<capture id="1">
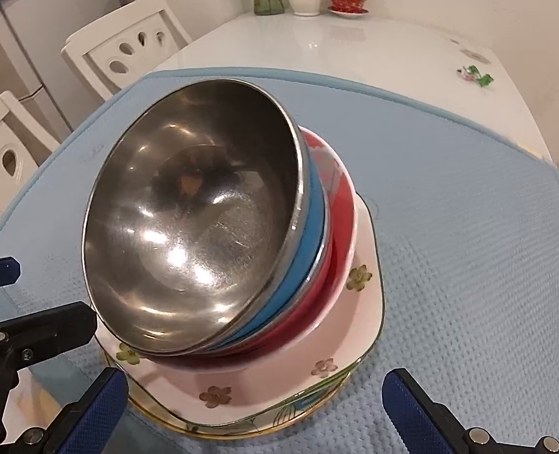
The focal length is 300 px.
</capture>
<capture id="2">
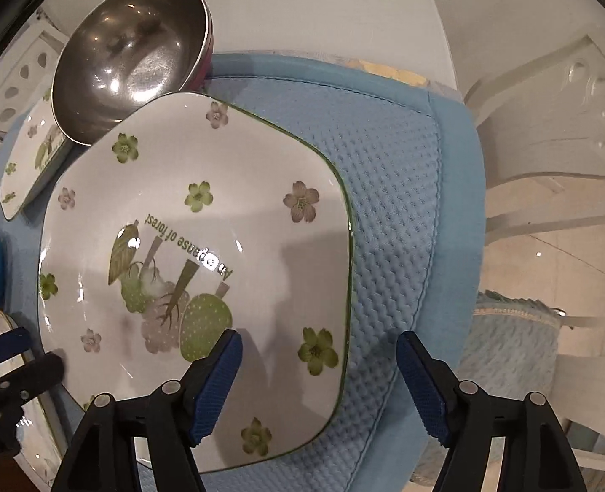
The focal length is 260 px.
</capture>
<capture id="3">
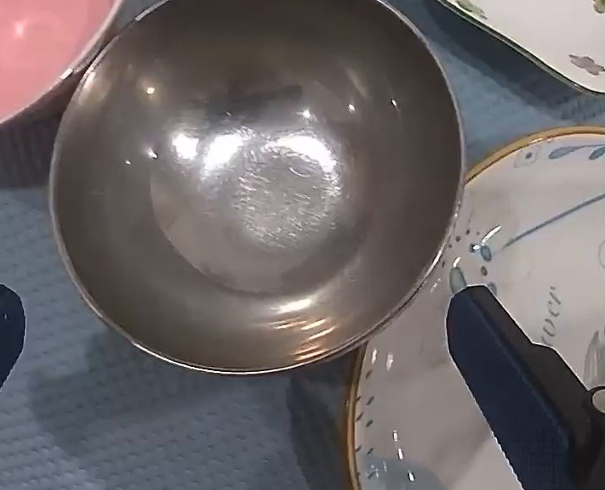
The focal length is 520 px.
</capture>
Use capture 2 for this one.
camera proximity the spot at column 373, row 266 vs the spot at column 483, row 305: The spot at column 373, row 266
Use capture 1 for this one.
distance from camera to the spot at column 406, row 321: 0.198 meters
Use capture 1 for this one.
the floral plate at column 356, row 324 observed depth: 0.156 meters
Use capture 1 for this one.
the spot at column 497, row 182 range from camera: 0.277 meters
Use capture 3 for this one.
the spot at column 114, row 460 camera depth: 0.187 meters
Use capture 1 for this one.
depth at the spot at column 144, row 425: 0.163 meters
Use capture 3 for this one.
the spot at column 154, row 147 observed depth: 0.177 meters
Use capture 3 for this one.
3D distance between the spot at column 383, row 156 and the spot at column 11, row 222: 0.144 meters
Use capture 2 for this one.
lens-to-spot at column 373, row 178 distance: 0.146 meters
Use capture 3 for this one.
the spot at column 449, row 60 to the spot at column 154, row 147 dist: 0.124 meters
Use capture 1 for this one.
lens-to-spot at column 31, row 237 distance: 0.287 meters
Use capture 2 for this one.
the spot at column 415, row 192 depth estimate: 0.144 meters
